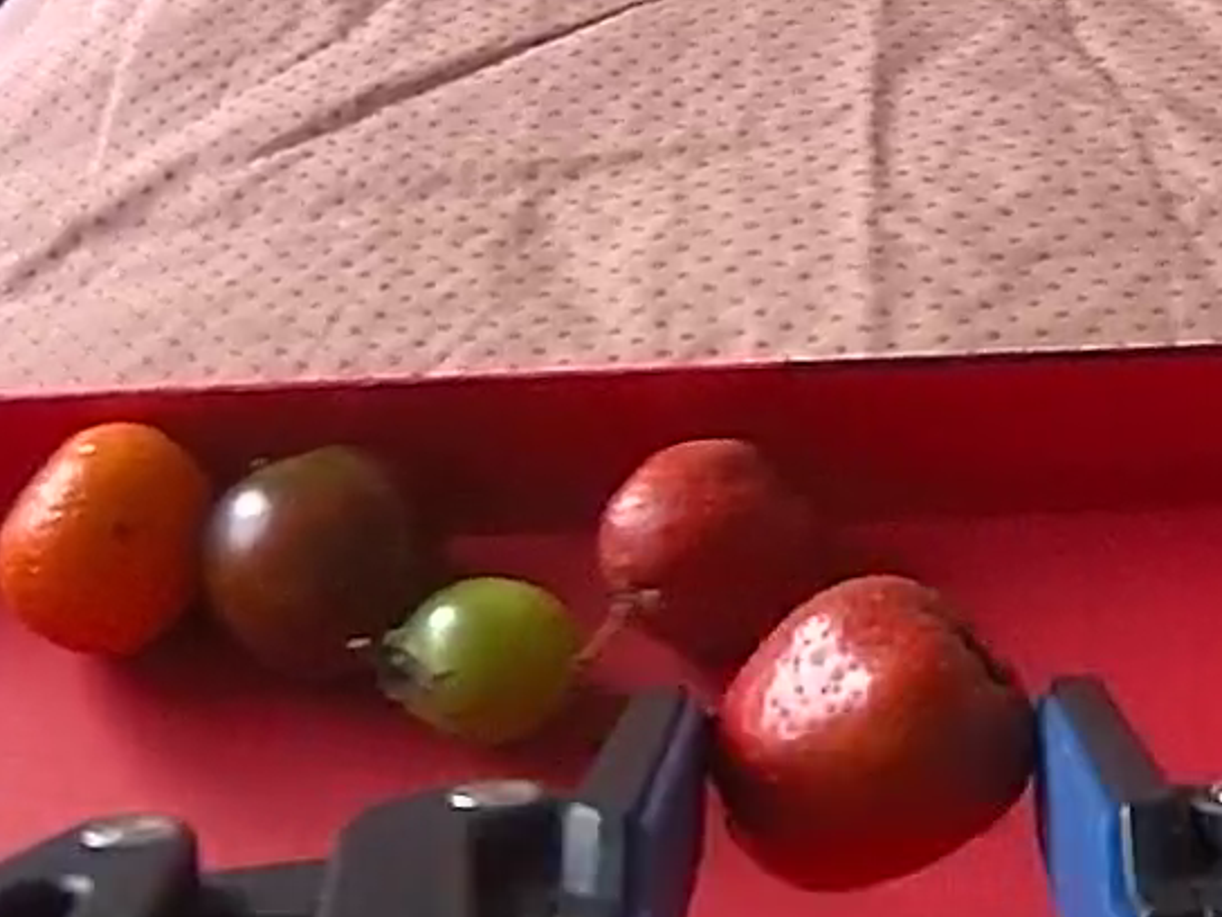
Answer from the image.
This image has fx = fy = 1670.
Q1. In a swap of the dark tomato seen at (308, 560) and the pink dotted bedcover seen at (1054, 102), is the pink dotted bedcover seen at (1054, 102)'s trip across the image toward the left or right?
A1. left

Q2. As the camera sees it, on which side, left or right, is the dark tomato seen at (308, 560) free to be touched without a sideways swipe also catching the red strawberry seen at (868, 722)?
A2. left

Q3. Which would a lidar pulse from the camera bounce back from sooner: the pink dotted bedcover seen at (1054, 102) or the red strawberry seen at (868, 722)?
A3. the red strawberry

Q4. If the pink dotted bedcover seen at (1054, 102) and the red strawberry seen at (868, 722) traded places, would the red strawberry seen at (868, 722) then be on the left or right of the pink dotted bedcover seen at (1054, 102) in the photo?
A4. right

